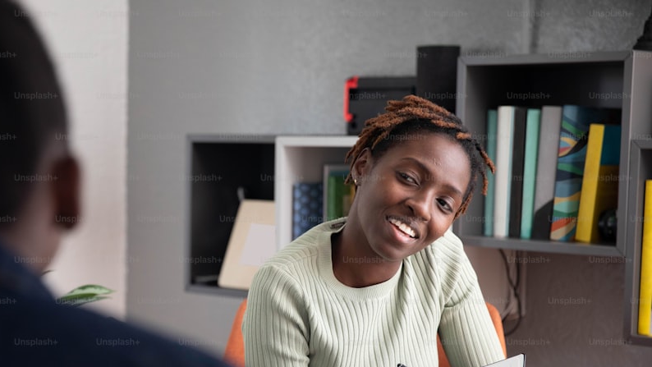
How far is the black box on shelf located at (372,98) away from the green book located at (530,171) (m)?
around 0.42 meters
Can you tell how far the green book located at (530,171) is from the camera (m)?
around 2.38 meters
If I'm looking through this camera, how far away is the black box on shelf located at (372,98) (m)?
around 2.66 meters
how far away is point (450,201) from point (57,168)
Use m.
around 1.06 meters
